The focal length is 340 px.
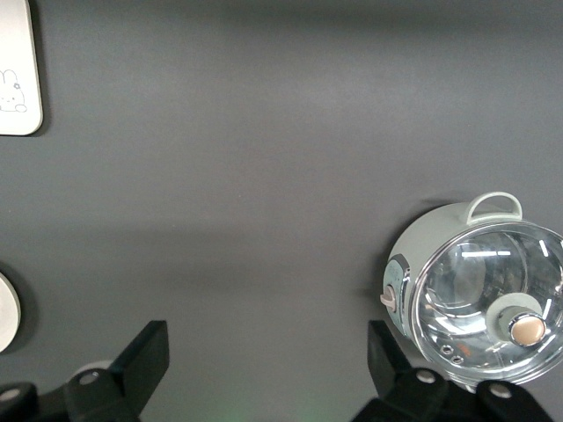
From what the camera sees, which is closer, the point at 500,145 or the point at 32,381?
the point at 500,145

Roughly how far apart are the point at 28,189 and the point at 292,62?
1.585 feet

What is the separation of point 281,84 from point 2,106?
0.44 metres

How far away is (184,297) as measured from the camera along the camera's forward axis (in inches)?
23.83

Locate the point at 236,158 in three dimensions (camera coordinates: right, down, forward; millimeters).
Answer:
(-77, -87, 551)

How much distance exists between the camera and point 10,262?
59.4 centimetres

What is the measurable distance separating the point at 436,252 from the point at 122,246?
50.0cm

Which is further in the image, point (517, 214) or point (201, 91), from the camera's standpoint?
point (201, 91)

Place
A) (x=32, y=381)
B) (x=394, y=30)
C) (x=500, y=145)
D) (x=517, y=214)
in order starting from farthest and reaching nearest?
(x=32, y=381), (x=500, y=145), (x=394, y=30), (x=517, y=214)

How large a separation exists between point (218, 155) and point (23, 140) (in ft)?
1.05

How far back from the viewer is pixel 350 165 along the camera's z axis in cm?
55.2

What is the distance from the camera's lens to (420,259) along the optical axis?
0.47 meters

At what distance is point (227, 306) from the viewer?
0.61 meters

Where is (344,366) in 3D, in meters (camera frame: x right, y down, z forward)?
(0.113, 0.288, 0.633)

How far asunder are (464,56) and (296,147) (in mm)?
291

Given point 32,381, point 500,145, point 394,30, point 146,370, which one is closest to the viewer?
point 146,370

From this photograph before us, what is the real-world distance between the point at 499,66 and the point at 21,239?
833mm

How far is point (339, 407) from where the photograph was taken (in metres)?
0.65

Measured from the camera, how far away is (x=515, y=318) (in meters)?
0.41

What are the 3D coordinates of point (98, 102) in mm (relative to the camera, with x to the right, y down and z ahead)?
(-294, -174, 534)

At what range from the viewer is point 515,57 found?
0.51 meters

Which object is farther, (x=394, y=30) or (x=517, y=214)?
(x=394, y=30)

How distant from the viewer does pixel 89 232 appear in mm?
581
